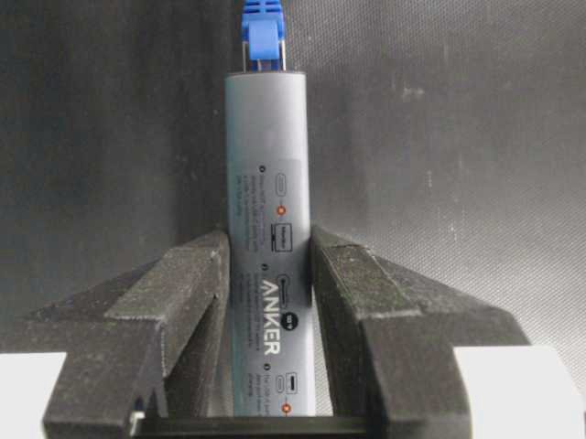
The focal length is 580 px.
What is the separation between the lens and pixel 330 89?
0.176 m

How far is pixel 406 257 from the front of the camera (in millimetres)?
178

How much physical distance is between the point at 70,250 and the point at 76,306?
3.36 inches

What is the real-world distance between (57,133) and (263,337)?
0.089 metres

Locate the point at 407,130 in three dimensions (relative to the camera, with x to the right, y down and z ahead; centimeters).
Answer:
(3.8, -2.6, 17.6)

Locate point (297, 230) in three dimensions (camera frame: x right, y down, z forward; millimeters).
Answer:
(4, 4, 155)

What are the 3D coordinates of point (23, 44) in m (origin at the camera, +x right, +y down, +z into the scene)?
(-0.079, -0.052, 0.177)

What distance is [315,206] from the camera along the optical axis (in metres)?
0.177

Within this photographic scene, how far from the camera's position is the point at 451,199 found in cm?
17.7

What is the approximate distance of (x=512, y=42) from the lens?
17.6cm

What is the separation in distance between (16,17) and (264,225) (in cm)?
10.1

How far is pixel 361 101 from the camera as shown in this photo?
0.176 metres

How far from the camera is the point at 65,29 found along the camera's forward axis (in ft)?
0.580

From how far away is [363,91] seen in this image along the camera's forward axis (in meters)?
0.176

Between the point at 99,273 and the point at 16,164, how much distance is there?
0.042 meters

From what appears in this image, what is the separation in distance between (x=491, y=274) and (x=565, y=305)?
0.025m

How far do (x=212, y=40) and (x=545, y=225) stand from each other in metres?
0.116

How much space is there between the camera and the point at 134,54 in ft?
0.583
